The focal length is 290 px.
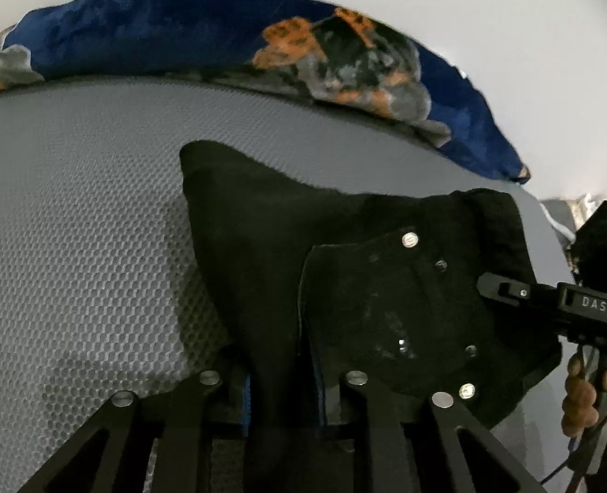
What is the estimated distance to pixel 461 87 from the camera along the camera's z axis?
317 mm

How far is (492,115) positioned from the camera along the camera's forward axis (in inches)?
16.92

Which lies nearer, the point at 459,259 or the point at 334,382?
the point at 334,382

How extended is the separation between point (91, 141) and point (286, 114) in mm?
195

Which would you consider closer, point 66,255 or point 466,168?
point 66,255

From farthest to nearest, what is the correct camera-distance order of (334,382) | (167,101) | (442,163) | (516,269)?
(442,163) → (167,101) → (516,269) → (334,382)

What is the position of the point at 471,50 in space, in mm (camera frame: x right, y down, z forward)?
(283, -318, 323)

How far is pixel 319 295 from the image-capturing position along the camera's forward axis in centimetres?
13.0

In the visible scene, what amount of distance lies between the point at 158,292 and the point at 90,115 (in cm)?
19.0

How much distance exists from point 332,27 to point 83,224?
0.29 metres

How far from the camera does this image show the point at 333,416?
66 mm

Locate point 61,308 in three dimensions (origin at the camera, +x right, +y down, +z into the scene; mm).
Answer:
(-133, 34, 112)

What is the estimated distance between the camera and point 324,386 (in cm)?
7.6

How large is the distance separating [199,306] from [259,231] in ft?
0.19

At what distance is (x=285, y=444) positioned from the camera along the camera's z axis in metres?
0.09

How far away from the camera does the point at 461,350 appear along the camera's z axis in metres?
0.14

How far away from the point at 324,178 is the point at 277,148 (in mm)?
50

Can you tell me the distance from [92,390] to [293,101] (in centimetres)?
32.7

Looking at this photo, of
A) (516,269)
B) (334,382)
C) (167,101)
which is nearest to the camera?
(334,382)

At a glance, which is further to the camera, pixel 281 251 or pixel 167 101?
pixel 167 101

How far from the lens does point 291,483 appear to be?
77 millimetres

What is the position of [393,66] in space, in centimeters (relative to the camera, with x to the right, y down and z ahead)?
(11.0, -21.0, 27.5)

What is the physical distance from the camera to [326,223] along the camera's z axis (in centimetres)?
15.7
